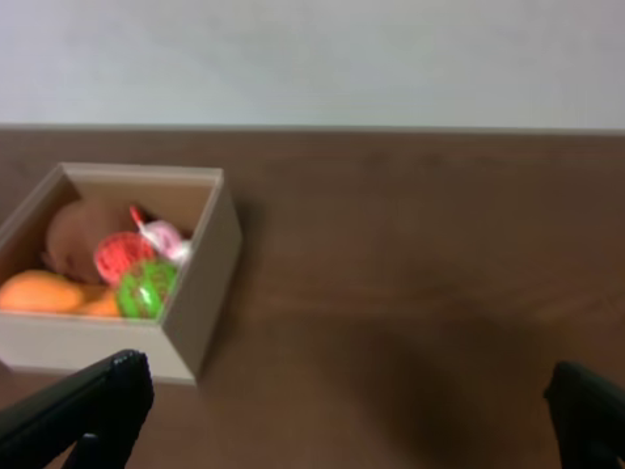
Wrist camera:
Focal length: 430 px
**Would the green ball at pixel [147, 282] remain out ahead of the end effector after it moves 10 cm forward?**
Yes

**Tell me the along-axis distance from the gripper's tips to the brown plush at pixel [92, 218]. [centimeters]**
31.5

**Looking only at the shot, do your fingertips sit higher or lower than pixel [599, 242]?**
Lower

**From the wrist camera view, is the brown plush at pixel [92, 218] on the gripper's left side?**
Yes

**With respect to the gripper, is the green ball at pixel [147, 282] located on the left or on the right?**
left

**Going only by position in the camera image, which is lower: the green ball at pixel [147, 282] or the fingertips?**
The fingertips

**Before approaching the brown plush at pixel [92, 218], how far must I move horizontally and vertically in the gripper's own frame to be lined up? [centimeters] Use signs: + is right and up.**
(-25.5, -8.9)

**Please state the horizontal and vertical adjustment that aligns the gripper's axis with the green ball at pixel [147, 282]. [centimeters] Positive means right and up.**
(-16.9, -11.5)

